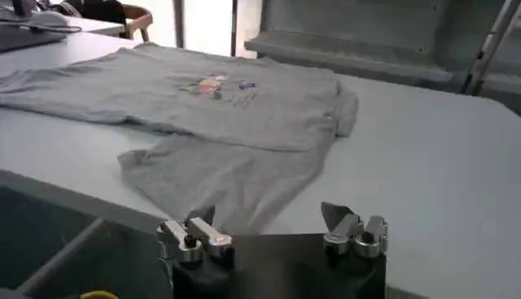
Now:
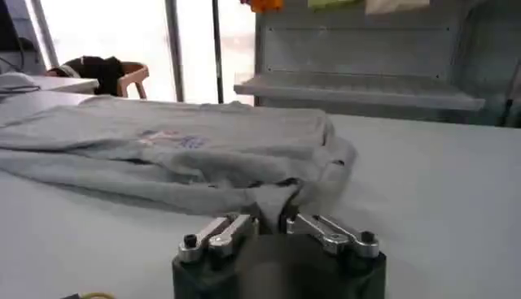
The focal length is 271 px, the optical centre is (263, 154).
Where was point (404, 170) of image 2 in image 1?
[387, 110]
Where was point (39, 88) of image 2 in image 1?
[80, 29]
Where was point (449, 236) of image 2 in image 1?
[407, 139]
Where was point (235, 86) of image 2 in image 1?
[245, 42]
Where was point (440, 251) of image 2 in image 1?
[402, 144]
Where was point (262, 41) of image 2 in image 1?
out of view
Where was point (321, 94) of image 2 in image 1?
[321, 57]
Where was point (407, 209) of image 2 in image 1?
[387, 128]
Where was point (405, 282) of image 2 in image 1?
[385, 152]
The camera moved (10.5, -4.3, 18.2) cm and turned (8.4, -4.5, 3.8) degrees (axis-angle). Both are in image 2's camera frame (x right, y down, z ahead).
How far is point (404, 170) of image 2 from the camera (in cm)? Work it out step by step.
Same point in image 1: (387, 110)
Lens distortion: small
Without the rotation = (387, 110) rotated by (-8.4, 4.5, -3.8) degrees = (410, 140)
Shift in y = 140 − 170 = -30 px
Pixels from centre = 140 − 154 = -14 px
Depth = (focal length × move down − pixels from centre × move ahead) ÷ shift = (271 × (-4.3) − (-14) × 18.2) ÷ (-30) = (-1165.3 − (-254.8)) ÷ (-30) = -910.5 ÷ (-30) = 30.4 cm
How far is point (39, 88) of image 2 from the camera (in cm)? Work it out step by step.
Same point in image 1: (80, 29)
Lens distortion: small
Without the rotation = (80, 29) rotated by (-8.4, 4.5, -3.8) degrees = (112, 89)
Shift in x = 112 − 39 = 73 px
Pixels from centre = 112 − 263 = -151 px
Depth = (focal length × move right − pixels from centre × move ahead) ÷ shift = (271 × 10.5 − (-151) × 18.2) ÷ 73 = (2845.5 − (-2748.2)) ÷ 73 = 5593.7 ÷ 73 = 76.6 cm
